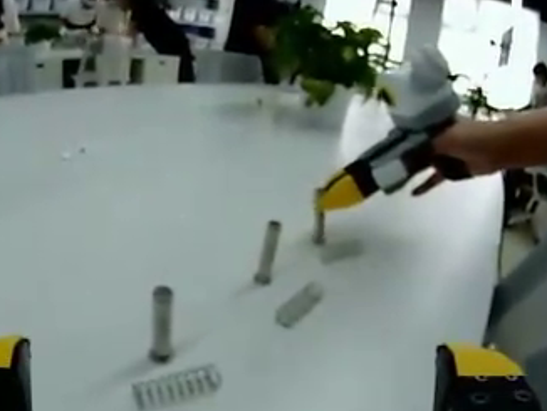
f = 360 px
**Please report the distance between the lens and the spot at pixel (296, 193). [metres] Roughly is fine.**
It's about 0.51 metres away.

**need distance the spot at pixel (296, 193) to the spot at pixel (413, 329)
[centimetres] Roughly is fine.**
About 27 centimetres.

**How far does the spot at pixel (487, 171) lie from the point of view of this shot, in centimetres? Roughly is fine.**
About 33 centimetres.

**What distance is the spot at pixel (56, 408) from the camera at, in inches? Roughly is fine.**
It's 6 inches away.

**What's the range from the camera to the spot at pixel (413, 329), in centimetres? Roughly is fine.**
I'd say 28 centimetres.

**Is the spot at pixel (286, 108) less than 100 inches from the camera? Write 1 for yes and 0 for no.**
1

